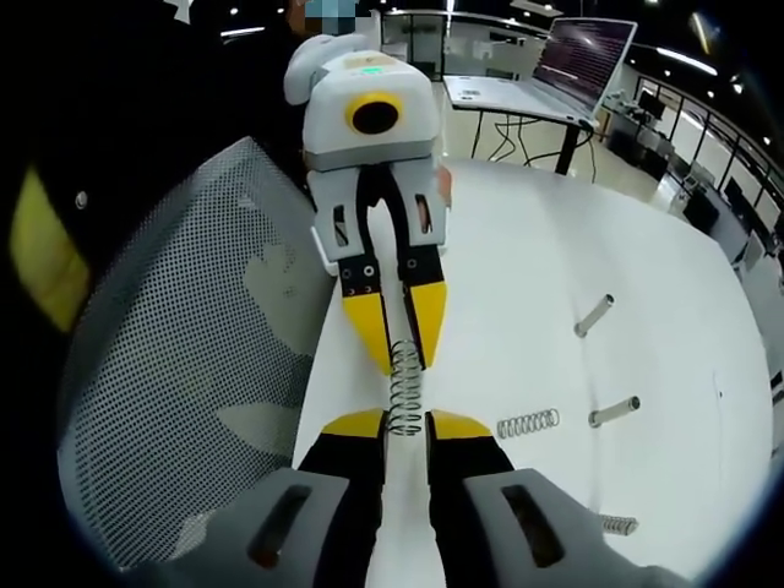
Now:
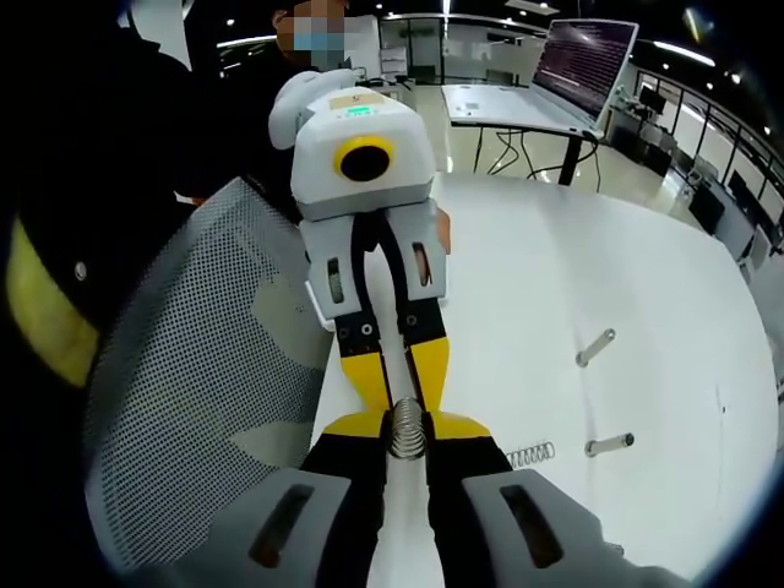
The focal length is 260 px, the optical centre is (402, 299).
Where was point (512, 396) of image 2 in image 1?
[513, 361]
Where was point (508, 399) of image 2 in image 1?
[510, 365]
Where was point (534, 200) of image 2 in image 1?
[531, 182]
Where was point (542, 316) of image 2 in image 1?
[539, 287]
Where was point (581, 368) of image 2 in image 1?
[579, 337]
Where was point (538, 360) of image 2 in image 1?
[537, 328]
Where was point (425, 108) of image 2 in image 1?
hidden
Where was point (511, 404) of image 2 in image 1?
[512, 370]
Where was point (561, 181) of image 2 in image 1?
[558, 170]
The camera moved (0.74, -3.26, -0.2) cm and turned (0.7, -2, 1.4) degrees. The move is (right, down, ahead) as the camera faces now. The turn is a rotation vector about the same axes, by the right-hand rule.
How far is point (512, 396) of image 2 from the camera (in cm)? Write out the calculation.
Match in image 1: (513, 361)
Lens distortion: too large to triangulate
Depth ≈ 20.9 cm
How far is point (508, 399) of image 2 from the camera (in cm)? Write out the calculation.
Match in image 1: (510, 365)
Lens distortion: too large to triangulate
Depth ≈ 20.8 cm
